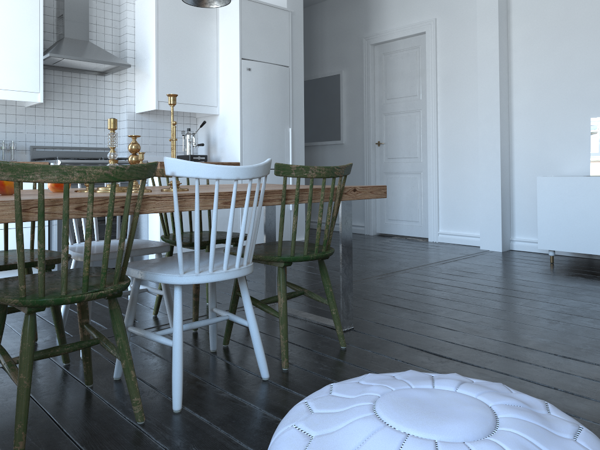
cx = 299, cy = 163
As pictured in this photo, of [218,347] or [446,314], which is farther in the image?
[446,314]

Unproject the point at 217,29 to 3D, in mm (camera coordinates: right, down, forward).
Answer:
(-777, -1260, 4833)

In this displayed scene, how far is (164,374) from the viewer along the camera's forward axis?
2.02 meters

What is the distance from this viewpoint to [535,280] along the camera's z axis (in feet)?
12.1

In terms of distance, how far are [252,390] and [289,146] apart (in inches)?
129

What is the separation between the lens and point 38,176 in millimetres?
1391

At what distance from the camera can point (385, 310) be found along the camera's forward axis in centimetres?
293

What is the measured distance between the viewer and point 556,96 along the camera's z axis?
4785mm

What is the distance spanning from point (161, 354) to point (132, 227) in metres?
0.87

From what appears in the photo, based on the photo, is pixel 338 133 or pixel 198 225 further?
pixel 338 133

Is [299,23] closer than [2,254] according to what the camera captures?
No

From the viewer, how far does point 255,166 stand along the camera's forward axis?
1844 millimetres

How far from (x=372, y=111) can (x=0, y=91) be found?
4.06 metres

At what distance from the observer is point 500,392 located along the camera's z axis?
37.9 inches

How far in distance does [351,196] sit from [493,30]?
11.3 feet

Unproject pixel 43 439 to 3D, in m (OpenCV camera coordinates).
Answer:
(-0.76, 0.82, 1.54)

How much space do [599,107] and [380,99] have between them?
247 cm

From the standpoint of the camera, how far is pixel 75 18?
4.27 metres

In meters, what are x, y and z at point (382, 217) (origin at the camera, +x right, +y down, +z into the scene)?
(1.01, 0.66, 6.32)

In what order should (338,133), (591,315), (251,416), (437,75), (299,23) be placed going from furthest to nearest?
1. (338,133)
2. (437,75)
3. (299,23)
4. (591,315)
5. (251,416)

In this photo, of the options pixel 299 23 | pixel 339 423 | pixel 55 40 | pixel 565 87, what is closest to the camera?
pixel 339 423

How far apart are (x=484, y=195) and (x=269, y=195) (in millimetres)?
3611

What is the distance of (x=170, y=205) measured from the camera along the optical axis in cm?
175
